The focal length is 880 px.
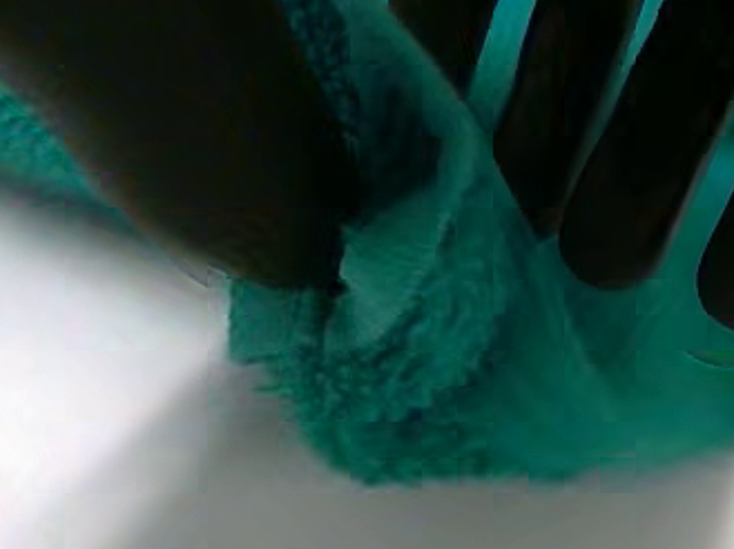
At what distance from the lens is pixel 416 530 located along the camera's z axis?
0.141m

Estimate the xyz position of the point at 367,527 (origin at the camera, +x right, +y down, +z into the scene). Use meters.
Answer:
(0.000, 0.040, 0.140)

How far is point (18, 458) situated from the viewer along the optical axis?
0.460ft

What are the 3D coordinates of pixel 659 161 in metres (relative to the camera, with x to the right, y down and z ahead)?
(0.041, -0.016, 0.119)

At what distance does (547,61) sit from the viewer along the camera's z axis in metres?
0.135

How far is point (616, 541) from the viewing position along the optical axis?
0.479 ft

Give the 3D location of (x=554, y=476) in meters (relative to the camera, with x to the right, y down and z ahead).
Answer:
(0.034, 0.036, 0.154)

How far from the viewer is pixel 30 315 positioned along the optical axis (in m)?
0.163

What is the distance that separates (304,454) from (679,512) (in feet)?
0.224

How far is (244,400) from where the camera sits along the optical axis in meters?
0.156

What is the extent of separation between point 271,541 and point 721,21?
10.1 cm

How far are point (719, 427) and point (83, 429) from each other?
4.65 inches

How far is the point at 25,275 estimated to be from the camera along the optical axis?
17.1 cm

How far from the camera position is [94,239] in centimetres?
18.2

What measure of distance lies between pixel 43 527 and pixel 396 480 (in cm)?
5.3

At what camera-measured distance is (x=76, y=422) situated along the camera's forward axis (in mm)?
147
